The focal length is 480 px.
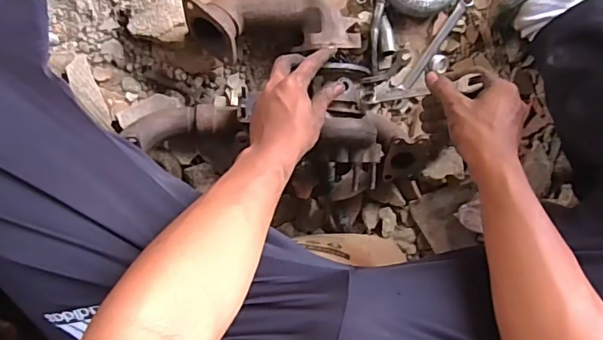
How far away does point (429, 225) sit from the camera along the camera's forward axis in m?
0.773

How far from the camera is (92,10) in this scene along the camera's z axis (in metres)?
0.746

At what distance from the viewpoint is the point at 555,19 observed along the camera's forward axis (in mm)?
685

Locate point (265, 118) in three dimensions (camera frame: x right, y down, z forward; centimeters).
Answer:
(-3.9, -5.5, 53.4)

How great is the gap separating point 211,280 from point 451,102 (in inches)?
11.80

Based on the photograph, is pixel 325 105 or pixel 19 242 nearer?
pixel 19 242

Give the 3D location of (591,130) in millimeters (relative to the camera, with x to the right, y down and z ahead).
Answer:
(358, -48, 587)

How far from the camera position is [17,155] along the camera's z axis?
375 mm

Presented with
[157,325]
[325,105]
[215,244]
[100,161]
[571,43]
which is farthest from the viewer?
[571,43]

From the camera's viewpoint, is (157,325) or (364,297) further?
(364,297)

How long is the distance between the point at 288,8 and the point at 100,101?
1.049 feet

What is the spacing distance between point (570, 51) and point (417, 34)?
22.5 centimetres

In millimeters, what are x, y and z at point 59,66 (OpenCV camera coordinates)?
(-364, -155, 748)

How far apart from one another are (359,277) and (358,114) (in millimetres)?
225

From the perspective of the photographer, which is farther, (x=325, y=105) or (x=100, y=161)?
(x=325, y=105)

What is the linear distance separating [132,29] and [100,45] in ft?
0.214

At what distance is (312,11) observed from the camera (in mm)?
680

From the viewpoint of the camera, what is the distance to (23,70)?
0.435 m

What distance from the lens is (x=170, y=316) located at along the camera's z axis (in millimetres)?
318

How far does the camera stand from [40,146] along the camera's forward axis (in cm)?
38.7

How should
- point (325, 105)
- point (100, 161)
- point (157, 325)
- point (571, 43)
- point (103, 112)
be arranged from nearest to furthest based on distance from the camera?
point (157, 325)
point (100, 161)
point (325, 105)
point (571, 43)
point (103, 112)

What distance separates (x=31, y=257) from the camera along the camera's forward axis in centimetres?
38.4

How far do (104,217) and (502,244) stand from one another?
0.350m
